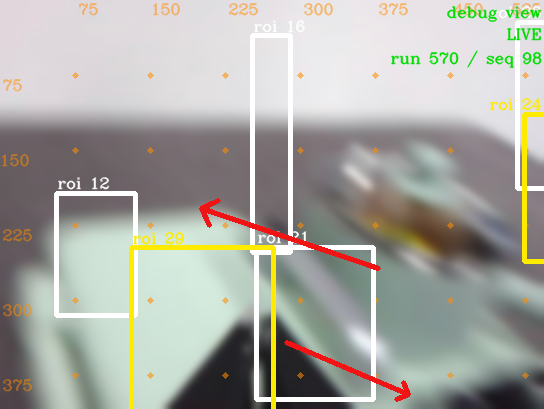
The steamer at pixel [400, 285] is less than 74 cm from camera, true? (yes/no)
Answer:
Yes.
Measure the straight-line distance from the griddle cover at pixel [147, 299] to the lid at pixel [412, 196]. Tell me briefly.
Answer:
approx 20.3 cm
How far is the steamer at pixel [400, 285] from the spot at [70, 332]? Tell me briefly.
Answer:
They're about 21.4 cm apart.
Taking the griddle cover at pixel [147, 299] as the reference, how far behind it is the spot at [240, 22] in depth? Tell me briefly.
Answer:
Looks like 43.8 cm.
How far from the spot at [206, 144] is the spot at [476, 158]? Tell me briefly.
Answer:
Close to 49.0 cm.
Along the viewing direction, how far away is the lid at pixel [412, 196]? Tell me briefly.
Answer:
About 42.5 cm from the camera.
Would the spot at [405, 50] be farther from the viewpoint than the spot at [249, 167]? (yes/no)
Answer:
Yes.
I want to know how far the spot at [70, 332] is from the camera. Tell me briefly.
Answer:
34.9 cm from the camera.
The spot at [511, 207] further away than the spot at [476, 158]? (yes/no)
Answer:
No.
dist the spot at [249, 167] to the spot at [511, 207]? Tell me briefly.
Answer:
It comes to 39.6 cm.
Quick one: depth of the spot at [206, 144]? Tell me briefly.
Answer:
Around 80.9 cm.
